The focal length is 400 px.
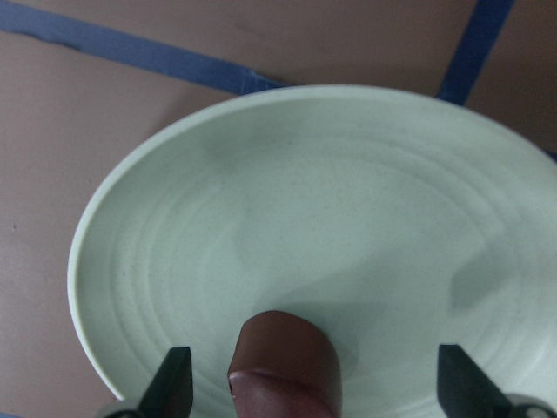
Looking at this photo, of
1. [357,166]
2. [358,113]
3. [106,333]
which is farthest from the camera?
[106,333]

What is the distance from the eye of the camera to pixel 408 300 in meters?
0.166

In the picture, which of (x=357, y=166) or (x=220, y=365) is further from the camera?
(x=220, y=365)

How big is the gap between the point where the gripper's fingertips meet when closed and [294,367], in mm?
13

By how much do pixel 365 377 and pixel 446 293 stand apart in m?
0.061

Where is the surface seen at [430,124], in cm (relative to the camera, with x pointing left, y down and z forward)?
(-4.3, -2.4, 11.7)

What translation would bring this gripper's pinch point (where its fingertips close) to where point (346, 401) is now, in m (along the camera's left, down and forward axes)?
(-0.020, 0.038, 0.041)

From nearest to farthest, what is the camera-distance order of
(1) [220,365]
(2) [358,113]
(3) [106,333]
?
1. (2) [358,113]
2. (3) [106,333]
3. (1) [220,365]

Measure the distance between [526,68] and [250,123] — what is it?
8.6cm

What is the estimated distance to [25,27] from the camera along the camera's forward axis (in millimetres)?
131

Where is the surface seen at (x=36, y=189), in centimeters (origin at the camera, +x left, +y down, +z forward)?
(9.9, -0.8, 16.1)

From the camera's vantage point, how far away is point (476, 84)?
12.6 cm

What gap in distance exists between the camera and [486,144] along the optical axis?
0.378 feet

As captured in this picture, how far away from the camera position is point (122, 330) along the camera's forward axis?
17.7cm

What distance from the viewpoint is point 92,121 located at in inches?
5.69

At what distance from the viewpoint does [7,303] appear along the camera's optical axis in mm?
196

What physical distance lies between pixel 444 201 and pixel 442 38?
0.179 feet

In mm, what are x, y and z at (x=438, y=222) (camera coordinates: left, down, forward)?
(-57, 5, 148)

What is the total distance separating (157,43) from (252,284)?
0.099 meters

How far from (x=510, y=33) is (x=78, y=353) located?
0.233 metres

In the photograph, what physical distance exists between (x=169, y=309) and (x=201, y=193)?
2.50 inches

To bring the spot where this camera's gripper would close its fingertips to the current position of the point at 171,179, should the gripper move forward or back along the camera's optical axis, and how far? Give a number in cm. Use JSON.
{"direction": "back", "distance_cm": 1.9}

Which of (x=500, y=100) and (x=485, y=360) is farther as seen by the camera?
(x=485, y=360)

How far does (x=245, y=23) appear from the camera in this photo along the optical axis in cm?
12.4

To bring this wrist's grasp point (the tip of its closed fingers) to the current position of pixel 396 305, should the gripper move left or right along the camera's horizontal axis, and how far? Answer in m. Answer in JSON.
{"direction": "right", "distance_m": 0.036}

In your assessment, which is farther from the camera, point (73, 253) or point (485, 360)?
point (485, 360)

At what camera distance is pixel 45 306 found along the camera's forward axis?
19.4cm
